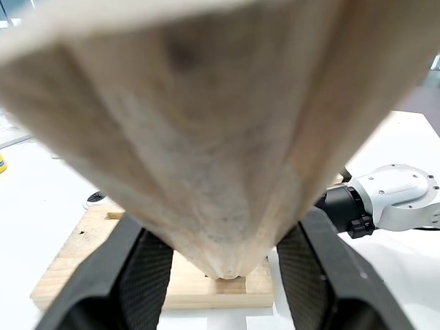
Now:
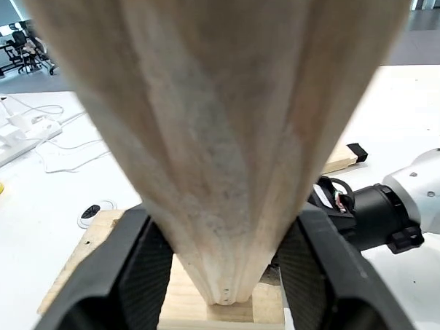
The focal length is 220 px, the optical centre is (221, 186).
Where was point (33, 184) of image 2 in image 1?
[38, 166]
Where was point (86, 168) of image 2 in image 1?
hidden
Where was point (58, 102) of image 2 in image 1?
hidden
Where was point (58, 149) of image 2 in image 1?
hidden
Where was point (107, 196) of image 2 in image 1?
hidden
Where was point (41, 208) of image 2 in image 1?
[44, 188]
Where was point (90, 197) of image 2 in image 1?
hidden
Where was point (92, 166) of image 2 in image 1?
hidden
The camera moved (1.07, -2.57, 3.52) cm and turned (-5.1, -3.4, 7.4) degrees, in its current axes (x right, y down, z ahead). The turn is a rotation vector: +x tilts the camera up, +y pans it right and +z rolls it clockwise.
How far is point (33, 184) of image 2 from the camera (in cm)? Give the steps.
Same point in image 1: (38, 166)
Lens distortion: small
With the camera's turn undone = (38, 166) rotated by (5.1, 3.4, -7.4) degrees = (56, 170)
Shift in x = 56 - 33 = 23 px
Pixels from centre = 56 - 221 = -165 px
Depth = (focal length · move right - pixels from centre · move ahead) / shift = (220 · 1.07 - (-165) · 3.52) / 23 = (235.4 - (-580.8)) / 23 = 816.2 / 23 = 35.5 cm
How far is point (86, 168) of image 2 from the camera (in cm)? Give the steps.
Same point in image 1: hidden, so can't triangulate
Depth by eye ≈ 37.1 cm
